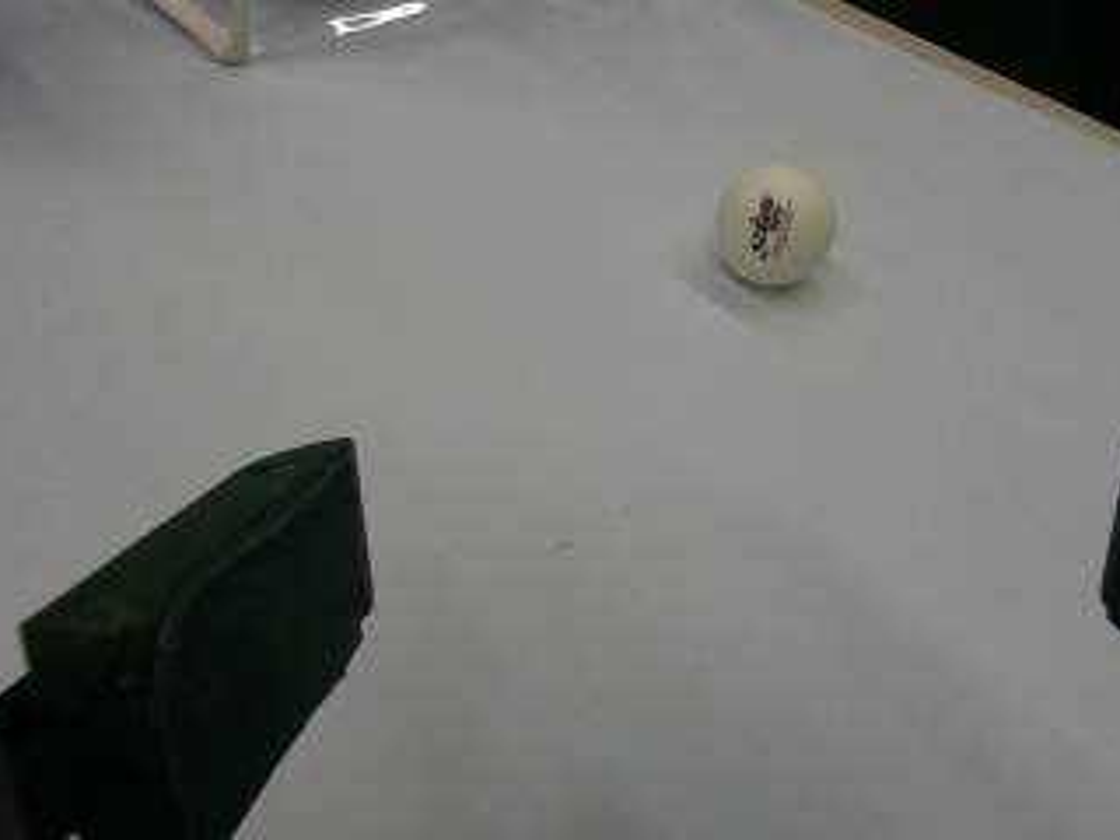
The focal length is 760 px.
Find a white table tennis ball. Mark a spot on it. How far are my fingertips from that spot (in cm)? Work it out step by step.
Where the fingertips would meet: pixel (730, 463), depth ~ 11.2 cm
White table tennis ball: pixel (778, 211), depth ~ 23.4 cm
Ahead = object depth - fingertip depth = 23.4 - 11.2 = 12.2 cm
Right of the fingertips ~ 2.4 cm
Down from the fingertips ~ -7.0 cm
Distance = sqrt(ahead**2 + right**2 + down**2) = sqrt(12.2**2 + 2.4**2 + (-7.0)**2) = 14.3 cm
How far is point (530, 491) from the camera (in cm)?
18.5
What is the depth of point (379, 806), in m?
0.133
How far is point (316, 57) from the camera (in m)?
0.322
